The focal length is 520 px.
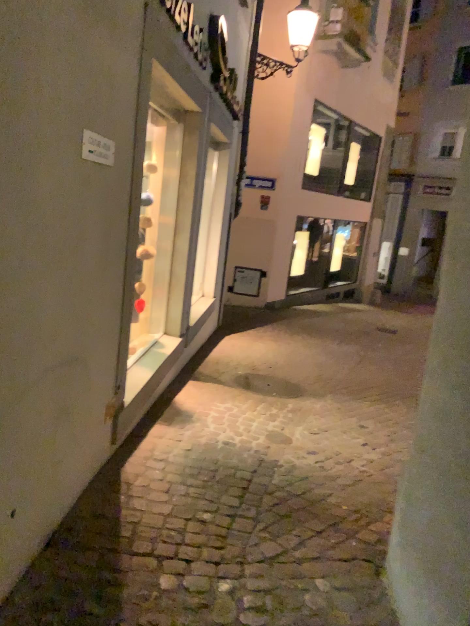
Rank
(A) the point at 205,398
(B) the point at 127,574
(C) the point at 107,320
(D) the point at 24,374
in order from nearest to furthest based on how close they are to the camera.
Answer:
1. (D) the point at 24,374
2. (B) the point at 127,574
3. (C) the point at 107,320
4. (A) the point at 205,398

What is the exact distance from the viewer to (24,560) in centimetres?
184

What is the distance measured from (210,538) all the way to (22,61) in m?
1.96

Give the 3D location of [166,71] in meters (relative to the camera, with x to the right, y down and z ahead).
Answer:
(-0.39, -1.35, 2.98)

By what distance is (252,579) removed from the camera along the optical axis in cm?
205

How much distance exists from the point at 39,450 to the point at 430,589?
4.57 ft

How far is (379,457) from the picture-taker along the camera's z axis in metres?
3.30

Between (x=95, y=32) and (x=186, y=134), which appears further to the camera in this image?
(x=186, y=134)

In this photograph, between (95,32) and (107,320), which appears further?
(107,320)

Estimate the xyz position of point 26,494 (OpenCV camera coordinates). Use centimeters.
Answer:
(-70, 64, 176)

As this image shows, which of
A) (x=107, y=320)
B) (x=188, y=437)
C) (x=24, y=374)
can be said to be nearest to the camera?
(x=24, y=374)

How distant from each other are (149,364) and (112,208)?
1698 mm

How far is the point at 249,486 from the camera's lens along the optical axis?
2.81 meters

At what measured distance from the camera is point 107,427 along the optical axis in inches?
108

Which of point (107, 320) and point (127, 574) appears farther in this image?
point (107, 320)

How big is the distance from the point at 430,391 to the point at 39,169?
4.91ft

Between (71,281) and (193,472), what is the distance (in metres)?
1.43

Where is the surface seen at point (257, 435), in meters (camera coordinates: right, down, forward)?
(0.16, 0.88, 3.55)

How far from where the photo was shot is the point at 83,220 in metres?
1.97

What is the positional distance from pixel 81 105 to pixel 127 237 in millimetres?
903

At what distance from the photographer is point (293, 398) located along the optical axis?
448 centimetres

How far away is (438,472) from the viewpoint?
1722mm

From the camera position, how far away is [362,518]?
8.28 feet
